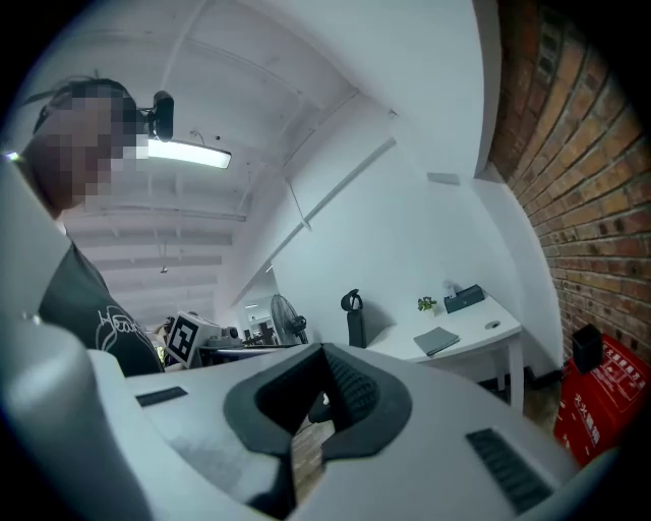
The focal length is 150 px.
measured depth of pixel (456, 263) - 838 mm.
camera depth of pixel (406, 146) - 886 mm.
more distant of pixel (259, 308) / pixel (383, 303) - Pixel (259, 308).
depth at pixel (311, 232) - 1728 mm.
